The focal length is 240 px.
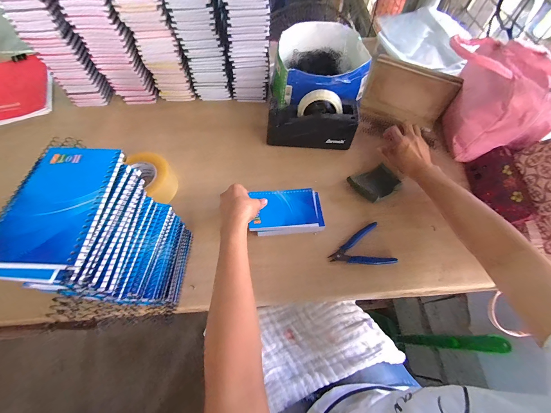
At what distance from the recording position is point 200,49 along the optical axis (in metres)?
0.58

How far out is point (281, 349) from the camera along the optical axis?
1.861 feet

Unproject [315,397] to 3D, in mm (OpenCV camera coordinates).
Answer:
(84, 401, 513)

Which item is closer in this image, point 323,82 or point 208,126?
point 323,82

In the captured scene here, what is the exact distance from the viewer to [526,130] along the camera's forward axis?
0.47m

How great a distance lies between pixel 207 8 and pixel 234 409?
2.218 feet

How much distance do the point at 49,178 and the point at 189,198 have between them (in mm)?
295

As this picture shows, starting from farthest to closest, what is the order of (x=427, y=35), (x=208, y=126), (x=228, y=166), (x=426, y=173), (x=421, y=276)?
(x=427, y=35)
(x=208, y=126)
(x=228, y=166)
(x=426, y=173)
(x=421, y=276)

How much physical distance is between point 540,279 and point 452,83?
466mm

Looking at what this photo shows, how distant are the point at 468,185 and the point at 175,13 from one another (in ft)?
2.46

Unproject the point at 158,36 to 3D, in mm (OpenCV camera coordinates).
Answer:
(-269, -391, 560)

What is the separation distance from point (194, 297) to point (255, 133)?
415mm

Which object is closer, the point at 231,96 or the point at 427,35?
the point at 231,96

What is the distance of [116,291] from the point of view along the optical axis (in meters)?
0.28

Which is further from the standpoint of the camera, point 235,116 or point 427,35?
point 427,35

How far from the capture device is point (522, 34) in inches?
23.38

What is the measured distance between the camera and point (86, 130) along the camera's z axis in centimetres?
66.3

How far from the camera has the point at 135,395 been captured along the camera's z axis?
1184mm

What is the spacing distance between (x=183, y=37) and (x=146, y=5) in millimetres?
82

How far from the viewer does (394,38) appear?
805 millimetres

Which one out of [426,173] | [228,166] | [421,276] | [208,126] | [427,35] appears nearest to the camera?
[421,276]

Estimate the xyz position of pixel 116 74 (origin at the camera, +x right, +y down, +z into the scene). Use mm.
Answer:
(-410, -341, 631)

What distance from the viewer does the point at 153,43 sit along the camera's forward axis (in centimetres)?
57.5
